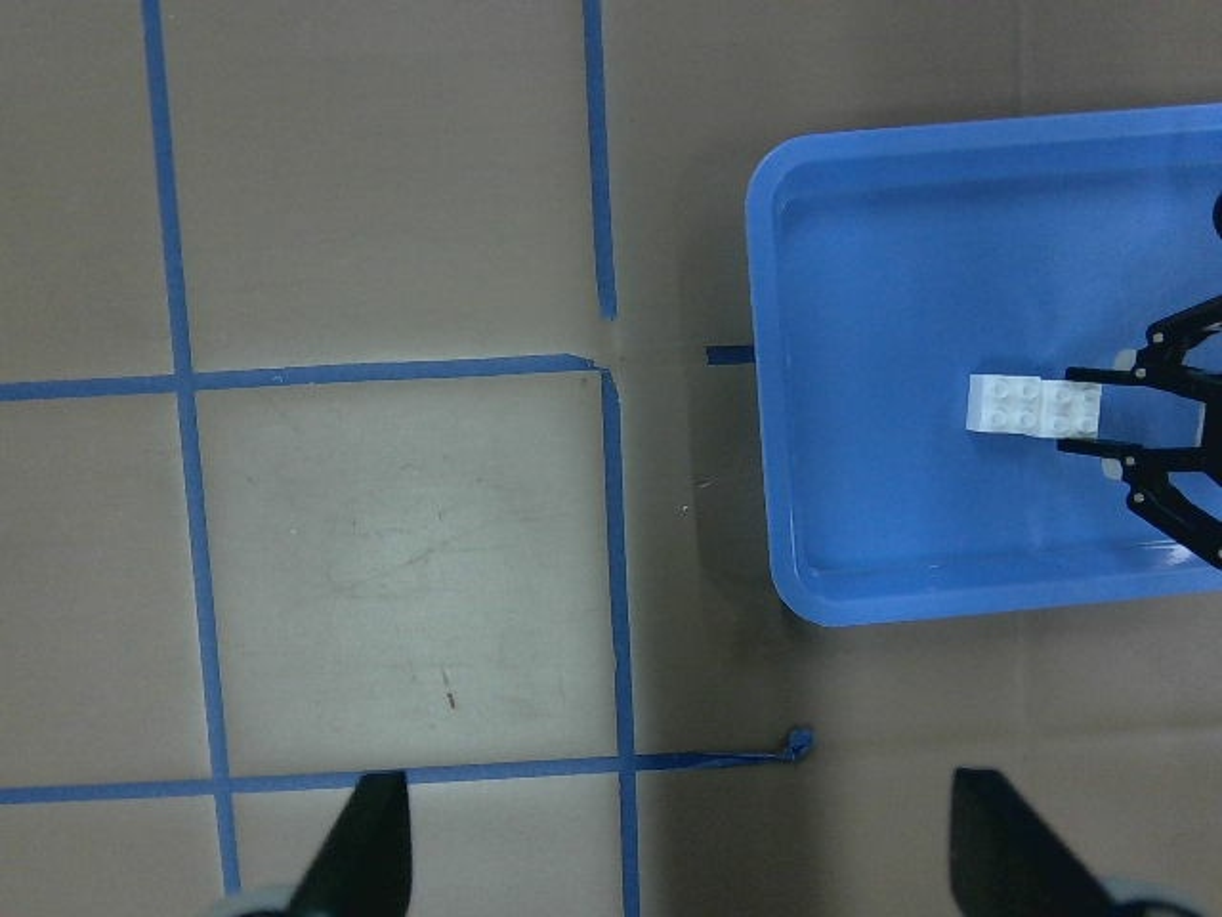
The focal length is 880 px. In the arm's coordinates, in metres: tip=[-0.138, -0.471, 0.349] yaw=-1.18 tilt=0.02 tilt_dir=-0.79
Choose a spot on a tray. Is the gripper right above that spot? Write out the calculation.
Tray: at (862, 289)
Where the gripper would land: (625, 501)
Offset right in the picture ≈ 0.136 m
Offset up in the picture ≈ 0.121 m
Picture right, in the arm's axes = (cos(yaw), sin(yaw)) = (cos(-1.18), sin(-1.18)) = (0.381, -0.925)
Picture up, in the arm's axes = (-sin(yaw), cos(yaw)) = (0.925, 0.381)
Move = offset right × picture right + offset up × picture up = 0.136 × (0.381, -0.925) + 0.121 × (0.925, 0.381) = (0.164, -0.080) m
New position = tip + move = (-0.138, -0.471) + (0.164, -0.080) = (0.026, -0.551) m
Length of the move = √(0.164² + (-0.080)²) = 0.182 m
Lined up (within 0.02 m)? 0.182 ≥ 0.02, so no
